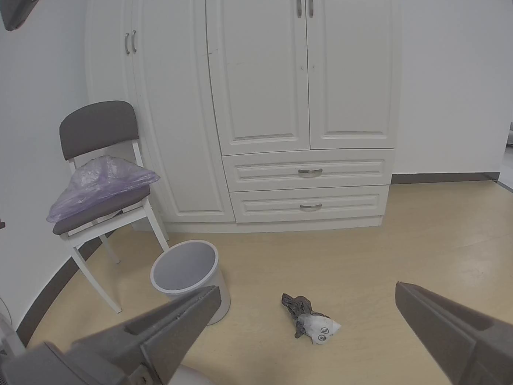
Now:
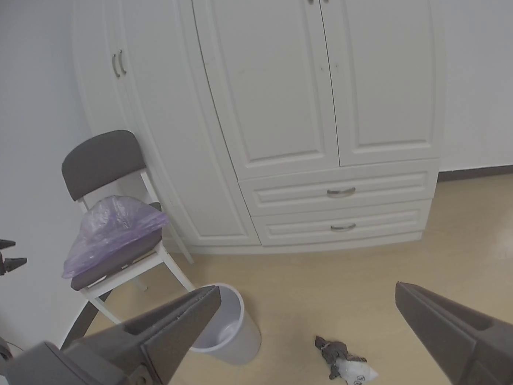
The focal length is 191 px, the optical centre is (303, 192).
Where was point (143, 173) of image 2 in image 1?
[134, 144]
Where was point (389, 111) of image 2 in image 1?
[353, 106]
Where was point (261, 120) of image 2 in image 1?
[249, 104]
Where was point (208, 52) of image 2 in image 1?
[213, 44]
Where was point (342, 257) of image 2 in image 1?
[309, 236]
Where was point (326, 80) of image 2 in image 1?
[304, 77]
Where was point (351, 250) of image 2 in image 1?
[318, 231]
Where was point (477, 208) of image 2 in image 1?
[435, 205]
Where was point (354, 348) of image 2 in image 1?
[318, 308]
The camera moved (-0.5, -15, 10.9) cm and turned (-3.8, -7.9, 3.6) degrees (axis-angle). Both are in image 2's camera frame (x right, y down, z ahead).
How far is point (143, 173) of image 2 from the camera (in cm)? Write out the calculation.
In image 1: (134, 144)
Lens distortion: too large to triangulate
Depth ~ 68.9 cm
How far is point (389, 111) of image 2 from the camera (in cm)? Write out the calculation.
In image 1: (353, 106)
Lens distortion: too large to triangulate
Depth ~ 56.9 cm
